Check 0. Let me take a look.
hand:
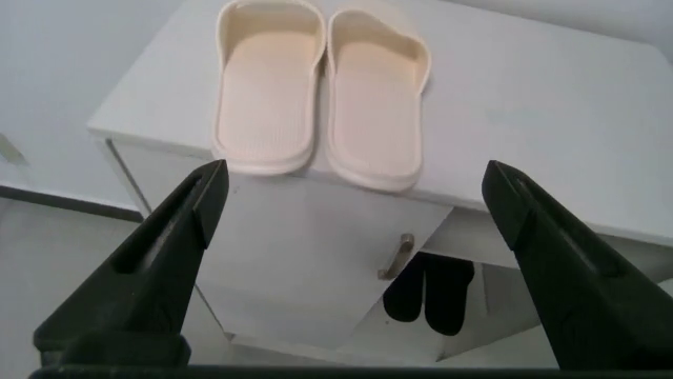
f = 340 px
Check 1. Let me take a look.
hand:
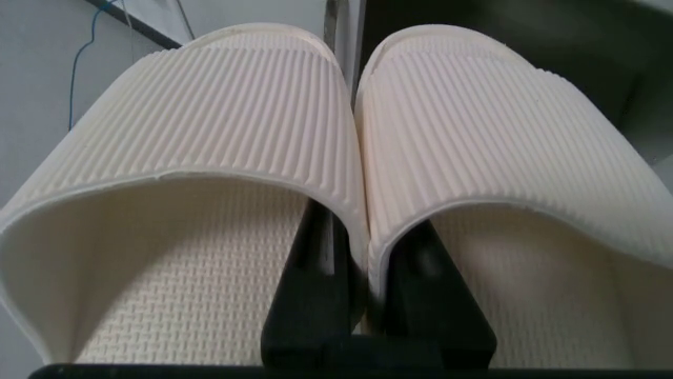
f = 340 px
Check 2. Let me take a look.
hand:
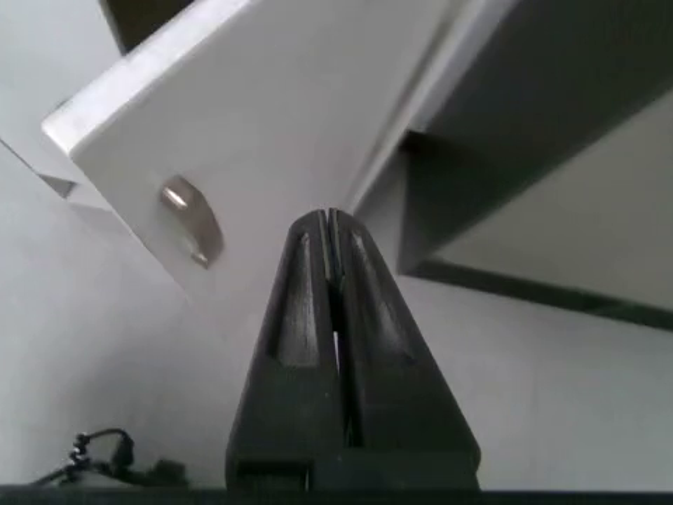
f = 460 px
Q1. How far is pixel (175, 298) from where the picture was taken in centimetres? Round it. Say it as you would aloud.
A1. Eighty-six centimetres

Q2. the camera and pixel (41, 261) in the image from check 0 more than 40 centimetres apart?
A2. Yes

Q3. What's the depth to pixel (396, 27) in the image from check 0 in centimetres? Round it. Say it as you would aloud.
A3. Thirty-six centimetres

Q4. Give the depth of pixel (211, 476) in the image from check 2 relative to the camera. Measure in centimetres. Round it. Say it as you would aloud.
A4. Eighty-two centimetres

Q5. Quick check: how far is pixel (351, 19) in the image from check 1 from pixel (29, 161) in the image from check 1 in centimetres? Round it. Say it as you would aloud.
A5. One hundred sixteen centimetres

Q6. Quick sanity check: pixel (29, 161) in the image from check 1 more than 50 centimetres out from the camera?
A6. Yes

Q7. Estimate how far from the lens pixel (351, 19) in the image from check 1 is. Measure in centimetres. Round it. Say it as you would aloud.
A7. Fifty-one centimetres

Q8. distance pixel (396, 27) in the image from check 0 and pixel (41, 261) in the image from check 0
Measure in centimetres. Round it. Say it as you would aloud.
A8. One hundred eight centimetres

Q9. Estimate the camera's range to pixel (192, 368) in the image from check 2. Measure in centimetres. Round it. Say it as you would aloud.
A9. Eighty-four centimetres

